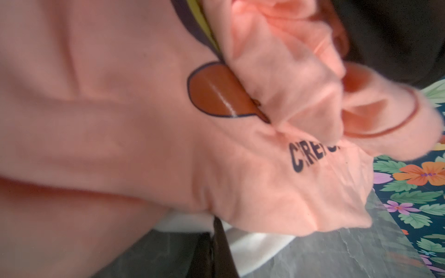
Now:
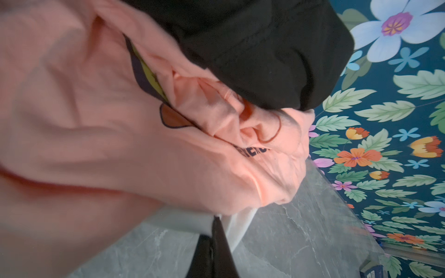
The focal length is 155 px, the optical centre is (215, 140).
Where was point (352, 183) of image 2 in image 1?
[413, 206]
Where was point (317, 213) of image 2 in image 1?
[377, 246]
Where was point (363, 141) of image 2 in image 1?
[444, 153]
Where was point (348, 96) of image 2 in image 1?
[439, 90]
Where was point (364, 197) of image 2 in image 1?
[428, 223]
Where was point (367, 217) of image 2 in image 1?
[425, 247]
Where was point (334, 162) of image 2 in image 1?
[392, 179]
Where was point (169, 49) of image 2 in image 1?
out of view
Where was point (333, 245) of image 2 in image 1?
out of view
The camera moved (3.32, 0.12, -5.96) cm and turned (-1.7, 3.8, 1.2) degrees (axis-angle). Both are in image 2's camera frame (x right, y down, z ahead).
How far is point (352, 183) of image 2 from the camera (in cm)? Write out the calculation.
Match in image 1: (413, 206)
Lens distortion: small
With the camera's turn undone = (413, 206) rotated by (1.7, -3.8, -1.2) degrees = (387, 192)
Shift in x = 387 − 352 = 35 px
Pixels from centre = 387 − 215 = 172 px
Depth = (focal length × move right − pixels from centre × move ahead) ÷ shift = (155 × 3.32 − 172 × (-5.96)) ÷ 35 = (514.6 − (-1025.12)) ÷ 35 = 1539.72 ÷ 35 = 44.0 cm
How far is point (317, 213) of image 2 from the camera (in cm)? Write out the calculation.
Match in image 1: (377, 246)
Lens distortion: small, but non-square pixels can throw off triangulation
Depth by eye ≈ 34.7 cm
